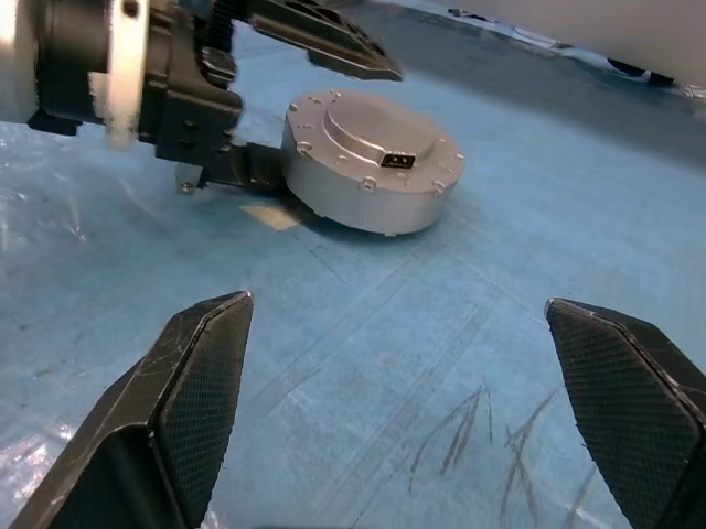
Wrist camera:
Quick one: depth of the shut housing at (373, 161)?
20.6 centimeters
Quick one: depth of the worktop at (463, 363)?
16.8 centimeters
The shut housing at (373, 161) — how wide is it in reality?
8.9 centimeters
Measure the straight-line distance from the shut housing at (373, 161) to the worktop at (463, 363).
10.1 centimeters
